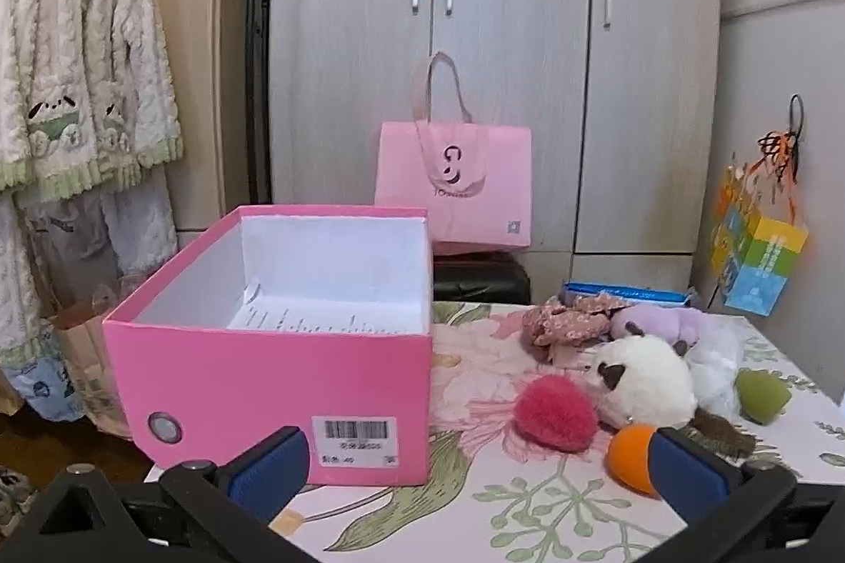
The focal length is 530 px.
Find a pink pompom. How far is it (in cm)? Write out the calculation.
Position in the image: (556, 415)
Edge pixels: (516, 397), (599, 428)
Span in pixels = √((599 − 516)² + (428 − 397)²) = 89 px
True span ≈ 6.2 cm
Distance = focal length × true span ÷ span in pixels = 530 × 6.2 ÷ 89 = 36.9 cm
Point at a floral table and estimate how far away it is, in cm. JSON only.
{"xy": [538, 524], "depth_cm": 29.9}
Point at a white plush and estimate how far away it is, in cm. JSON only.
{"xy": [646, 383], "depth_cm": 35.9}
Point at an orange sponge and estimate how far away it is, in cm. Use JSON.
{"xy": [633, 458], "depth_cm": 32.1}
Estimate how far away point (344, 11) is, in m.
0.976
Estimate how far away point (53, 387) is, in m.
0.986
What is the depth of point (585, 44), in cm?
106.5
